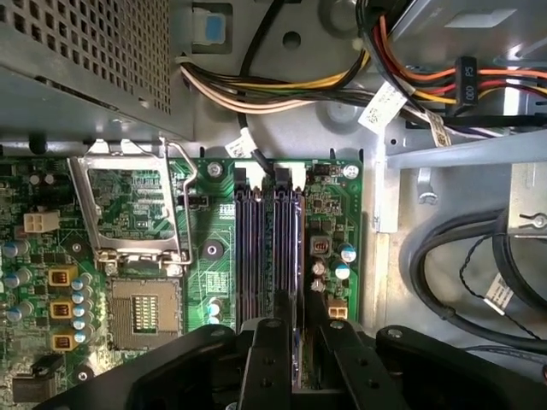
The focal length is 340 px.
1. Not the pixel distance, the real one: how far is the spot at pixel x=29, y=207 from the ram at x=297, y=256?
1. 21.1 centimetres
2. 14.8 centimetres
2.
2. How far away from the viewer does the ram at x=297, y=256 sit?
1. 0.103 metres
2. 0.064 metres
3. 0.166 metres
3.
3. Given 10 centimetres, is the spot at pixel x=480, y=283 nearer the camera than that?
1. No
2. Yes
1.
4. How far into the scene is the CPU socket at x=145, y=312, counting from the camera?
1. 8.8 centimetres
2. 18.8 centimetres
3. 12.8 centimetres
2.
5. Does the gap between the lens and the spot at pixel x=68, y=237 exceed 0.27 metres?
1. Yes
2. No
2.
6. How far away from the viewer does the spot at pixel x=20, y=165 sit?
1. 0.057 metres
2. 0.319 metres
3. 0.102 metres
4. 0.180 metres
4.
